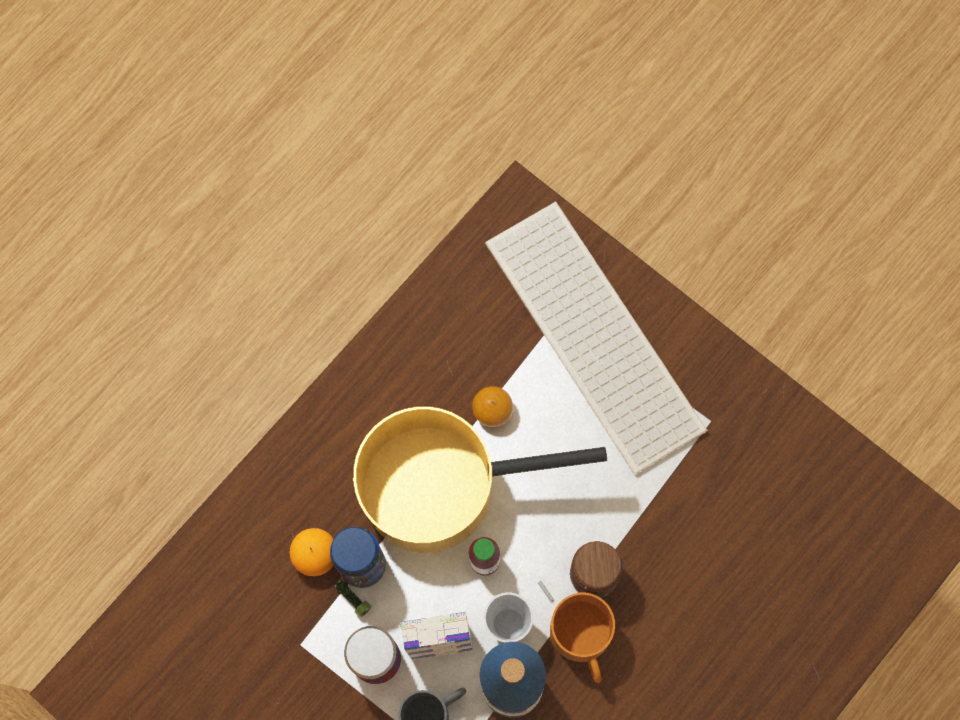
The straight-line distance between the point at x=278, y=21 and the keyboard near x=596, y=338 is 1.51 m.
In camera coordinates, the bottle near x=512, y=679 has a depth of 2.06 m.
distance from the bottle near x=512, y=679 to the mug near x=428, y=705 is roughly 0.33 m
